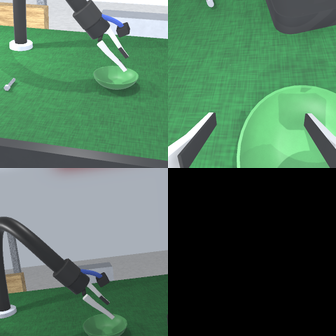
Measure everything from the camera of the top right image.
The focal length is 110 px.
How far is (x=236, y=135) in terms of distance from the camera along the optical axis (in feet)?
0.47

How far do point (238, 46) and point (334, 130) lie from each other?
204mm

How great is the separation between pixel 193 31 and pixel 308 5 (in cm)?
26.8

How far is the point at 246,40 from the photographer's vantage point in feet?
0.71

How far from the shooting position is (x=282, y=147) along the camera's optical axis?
4.87 inches

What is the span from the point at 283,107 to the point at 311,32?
0.16 m

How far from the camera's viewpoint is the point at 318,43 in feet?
0.59

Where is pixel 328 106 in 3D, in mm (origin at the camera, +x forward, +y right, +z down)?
(118, 90, 27)

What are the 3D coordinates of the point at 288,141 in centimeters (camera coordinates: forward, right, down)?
(12.5, 4.4, 6.9)

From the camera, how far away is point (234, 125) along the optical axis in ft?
0.49

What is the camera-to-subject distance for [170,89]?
200 millimetres

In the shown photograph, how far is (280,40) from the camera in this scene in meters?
0.20

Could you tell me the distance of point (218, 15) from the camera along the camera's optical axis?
0.27 metres

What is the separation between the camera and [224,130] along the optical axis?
150 millimetres

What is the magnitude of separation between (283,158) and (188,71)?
0.21 meters

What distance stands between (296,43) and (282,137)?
160mm

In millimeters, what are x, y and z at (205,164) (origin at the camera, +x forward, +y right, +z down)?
(138, -58, 101)

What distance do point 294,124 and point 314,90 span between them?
0.05 meters
